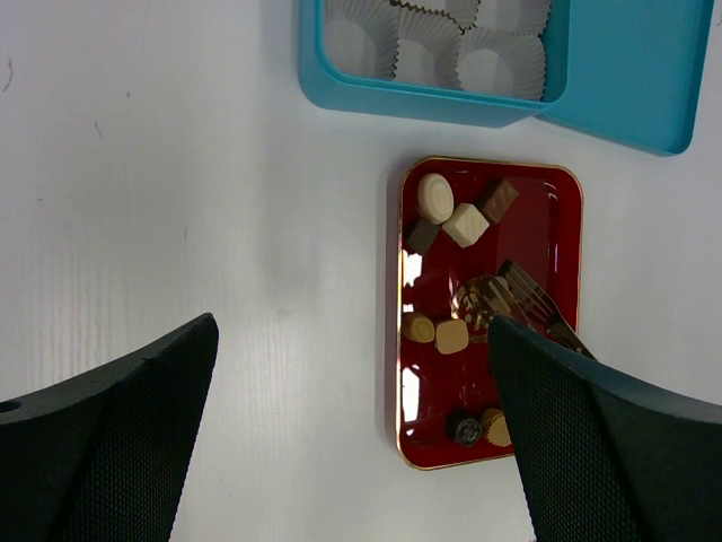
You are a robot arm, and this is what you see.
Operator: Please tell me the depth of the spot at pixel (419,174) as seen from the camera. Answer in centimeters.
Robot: 33.5
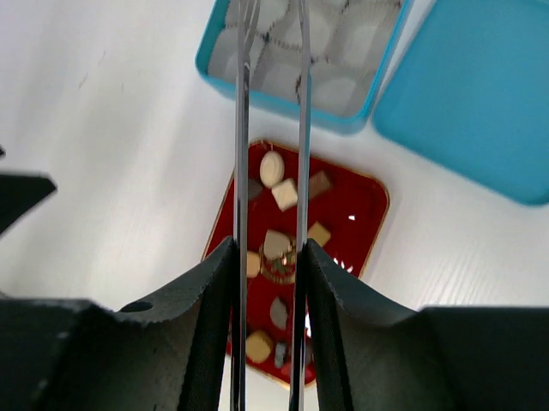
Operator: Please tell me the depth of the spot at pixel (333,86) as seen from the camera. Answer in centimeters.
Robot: 36.0
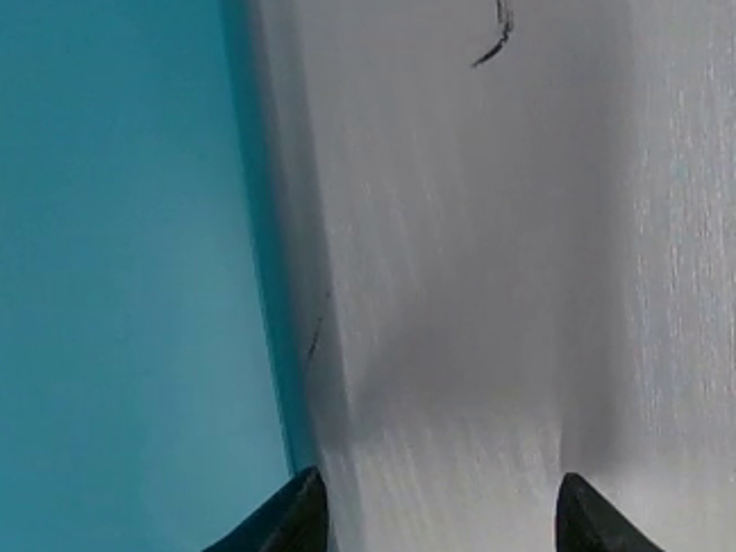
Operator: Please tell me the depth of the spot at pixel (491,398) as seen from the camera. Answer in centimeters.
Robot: 14.7
